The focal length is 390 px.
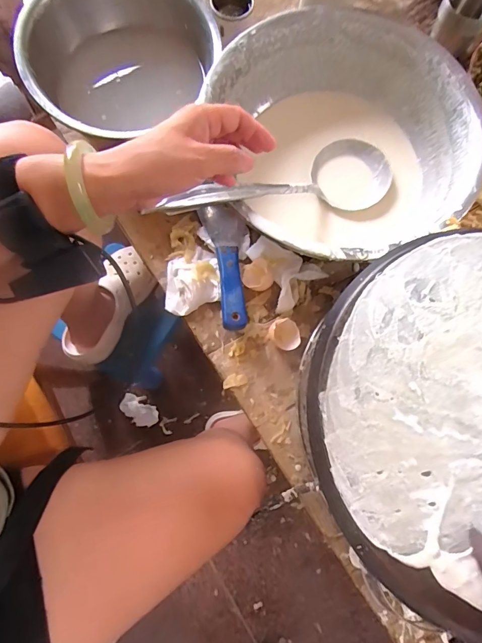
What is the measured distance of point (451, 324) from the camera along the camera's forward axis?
379 millimetres

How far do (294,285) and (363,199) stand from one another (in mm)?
165

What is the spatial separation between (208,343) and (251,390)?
3.40 inches

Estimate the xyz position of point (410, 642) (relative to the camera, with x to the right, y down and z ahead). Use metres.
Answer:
(0.193, 0.366, 0.452)

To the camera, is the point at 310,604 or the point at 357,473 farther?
the point at 310,604

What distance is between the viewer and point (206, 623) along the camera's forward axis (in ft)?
2.850

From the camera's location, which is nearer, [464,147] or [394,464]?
[394,464]

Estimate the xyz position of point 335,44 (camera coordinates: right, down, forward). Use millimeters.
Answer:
(135, -395, 555)

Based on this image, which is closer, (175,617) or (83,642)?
(83,642)

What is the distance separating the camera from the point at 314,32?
539mm

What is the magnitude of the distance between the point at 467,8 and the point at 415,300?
51.8cm

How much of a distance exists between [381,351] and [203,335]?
249 mm

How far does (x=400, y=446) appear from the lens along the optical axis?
35.4 cm

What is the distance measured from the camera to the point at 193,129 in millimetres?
292

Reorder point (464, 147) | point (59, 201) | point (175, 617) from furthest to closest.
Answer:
point (175, 617) → point (464, 147) → point (59, 201)

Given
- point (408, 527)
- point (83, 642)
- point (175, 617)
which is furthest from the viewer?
point (175, 617)

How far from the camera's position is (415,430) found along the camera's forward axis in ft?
1.169

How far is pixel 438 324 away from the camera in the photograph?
1.245 ft

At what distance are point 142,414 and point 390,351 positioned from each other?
0.726m

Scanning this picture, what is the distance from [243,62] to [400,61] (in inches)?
8.68

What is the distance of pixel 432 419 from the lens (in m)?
0.357

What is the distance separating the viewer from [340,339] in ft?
1.259

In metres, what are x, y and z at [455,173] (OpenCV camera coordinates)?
(0.283, -0.195, 0.511)
